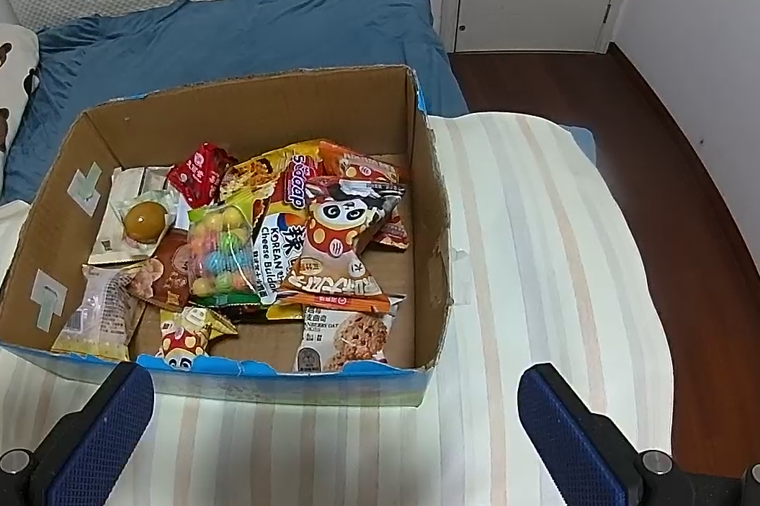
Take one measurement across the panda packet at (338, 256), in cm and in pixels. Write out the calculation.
Physical size ~ 9.4 cm
Edge pixels: (332, 307), (348, 179)
Size in the image = sqrt((348 - 332)**2 + (307 - 179)**2) = 129 px
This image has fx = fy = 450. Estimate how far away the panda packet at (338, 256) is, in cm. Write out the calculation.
Distance from the camera = focal length * physical size / size in the image = 450 * 9.4 / 129 = 32.8 cm
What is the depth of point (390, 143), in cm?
40.9
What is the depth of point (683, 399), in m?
0.91
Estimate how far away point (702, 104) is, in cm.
120.9
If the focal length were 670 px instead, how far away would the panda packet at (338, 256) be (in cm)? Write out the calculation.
Distance from the camera = focal length * physical size / size in the image = 670 * 9.4 / 129 = 48.8 cm
